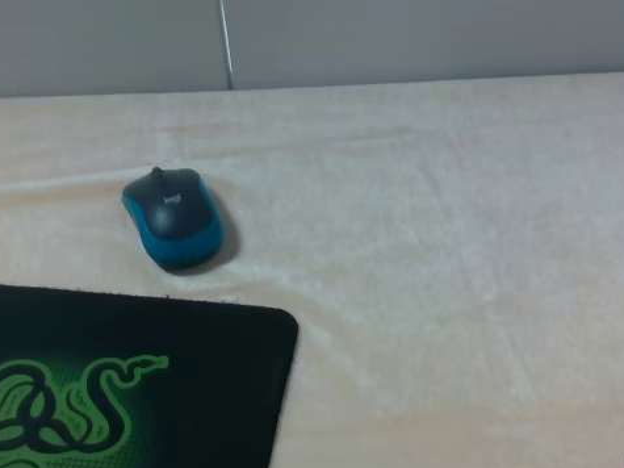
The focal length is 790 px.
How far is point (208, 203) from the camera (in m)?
0.525
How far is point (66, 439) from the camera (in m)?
0.438
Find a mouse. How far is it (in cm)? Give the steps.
Location: (170, 204)
Edges: (139, 234), (212, 198)
Span in the image = √((212 − 139)² + (234 − 198)²) = 81 px
True span ≈ 5.4 cm
Depth = focal length × true span / span in the image = 790 × 5.4 / 81 = 52.7 cm
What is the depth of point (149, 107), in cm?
65.3
